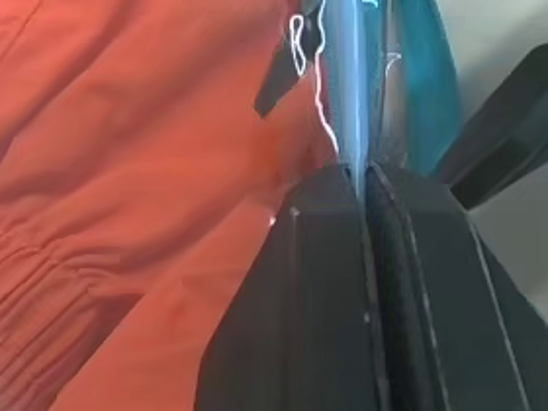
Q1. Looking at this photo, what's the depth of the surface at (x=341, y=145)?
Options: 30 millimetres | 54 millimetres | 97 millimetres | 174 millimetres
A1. 97 millimetres

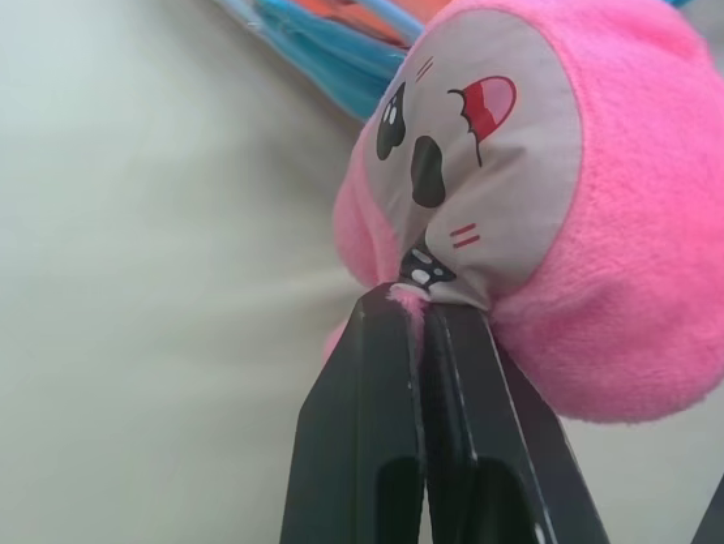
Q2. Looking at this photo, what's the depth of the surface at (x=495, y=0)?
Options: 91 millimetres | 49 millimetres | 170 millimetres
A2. 91 millimetres

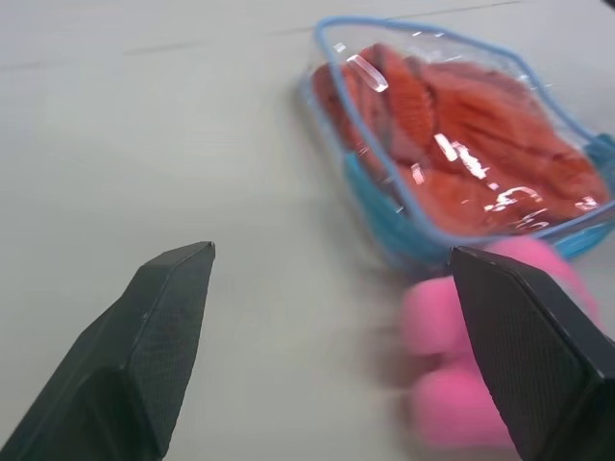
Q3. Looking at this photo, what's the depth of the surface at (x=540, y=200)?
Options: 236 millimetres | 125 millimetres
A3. 236 millimetres

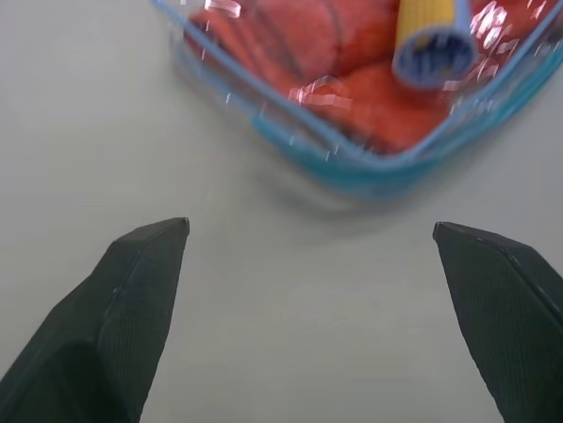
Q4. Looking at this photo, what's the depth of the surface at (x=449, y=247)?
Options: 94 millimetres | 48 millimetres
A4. 94 millimetres

